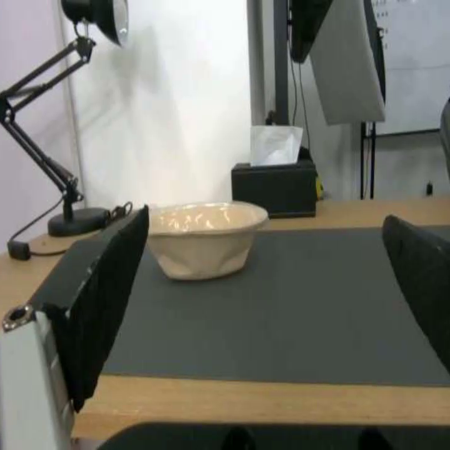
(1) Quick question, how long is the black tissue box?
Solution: 19.9cm.
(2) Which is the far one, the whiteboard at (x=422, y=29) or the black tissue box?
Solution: The whiteboard.
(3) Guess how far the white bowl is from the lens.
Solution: 42.5cm.
